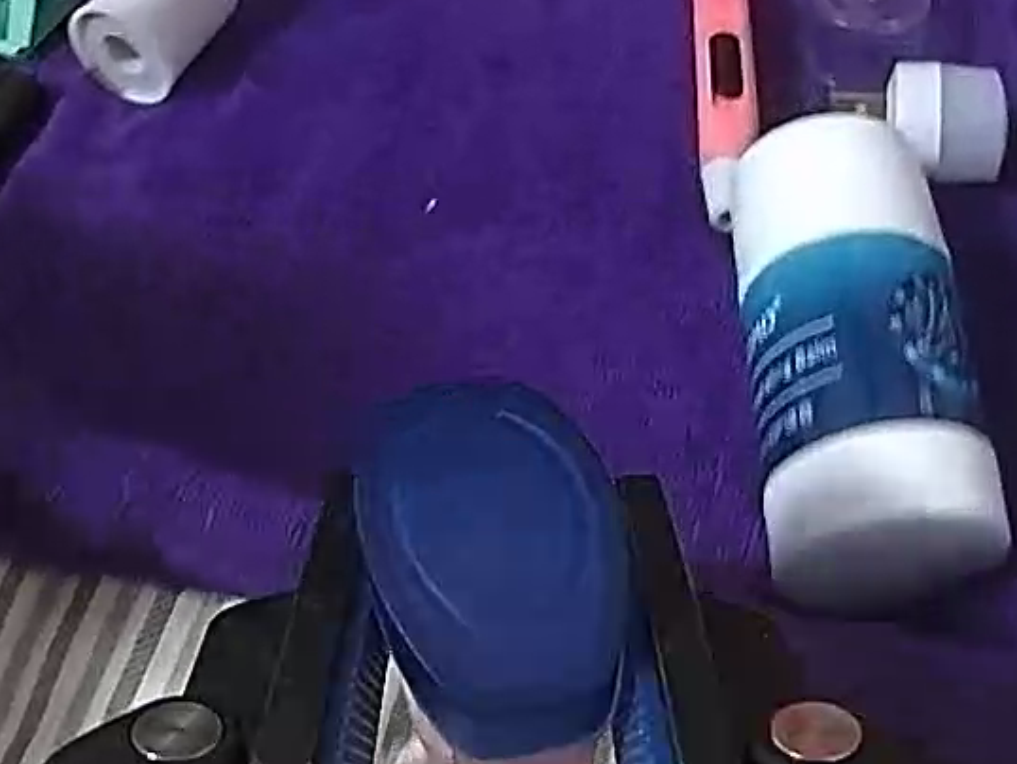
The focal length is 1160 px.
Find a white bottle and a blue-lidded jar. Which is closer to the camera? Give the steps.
White bottle: pixel (887, 502), depth ≈ 14.6 cm
Blue-lidded jar: pixel (488, 511), depth ≈ 9.7 cm
Depths: 9.7 < 14.6
Closer to the camera: blue-lidded jar
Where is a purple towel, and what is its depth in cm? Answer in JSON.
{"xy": [426, 161], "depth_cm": 24.6}
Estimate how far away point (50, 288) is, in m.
0.238
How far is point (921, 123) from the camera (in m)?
0.208
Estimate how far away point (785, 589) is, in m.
0.159
